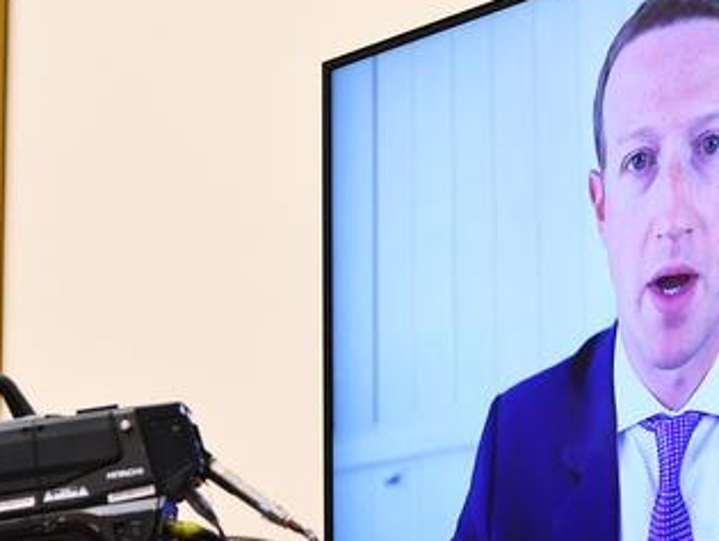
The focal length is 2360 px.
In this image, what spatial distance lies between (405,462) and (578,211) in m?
0.38

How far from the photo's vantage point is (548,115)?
272cm

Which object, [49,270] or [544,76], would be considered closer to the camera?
[544,76]

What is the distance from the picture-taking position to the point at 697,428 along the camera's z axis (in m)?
2.53

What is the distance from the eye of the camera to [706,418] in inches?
99.2

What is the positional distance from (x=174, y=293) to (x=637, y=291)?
873 millimetres

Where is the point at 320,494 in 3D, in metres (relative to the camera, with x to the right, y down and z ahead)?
(-0.05, 0.28, 2.97)

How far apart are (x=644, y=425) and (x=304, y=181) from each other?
0.70 metres

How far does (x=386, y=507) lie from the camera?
282cm

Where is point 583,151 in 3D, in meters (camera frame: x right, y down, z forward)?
(0.25, -0.13, 2.66)

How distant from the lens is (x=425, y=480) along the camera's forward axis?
278 centimetres

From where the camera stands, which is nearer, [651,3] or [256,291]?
[651,3]

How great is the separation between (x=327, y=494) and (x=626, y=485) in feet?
1.49

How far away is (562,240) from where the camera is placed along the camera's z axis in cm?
268

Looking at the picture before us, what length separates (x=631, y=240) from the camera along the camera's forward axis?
2597mm

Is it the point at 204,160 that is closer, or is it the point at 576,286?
the point at 576,286

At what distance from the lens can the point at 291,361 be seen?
306cm

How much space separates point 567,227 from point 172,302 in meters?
0.77

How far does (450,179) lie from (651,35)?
0.33 metres

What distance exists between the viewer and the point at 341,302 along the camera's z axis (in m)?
2.93

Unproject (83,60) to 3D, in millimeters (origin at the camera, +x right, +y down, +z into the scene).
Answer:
(-412, -313, 3507)
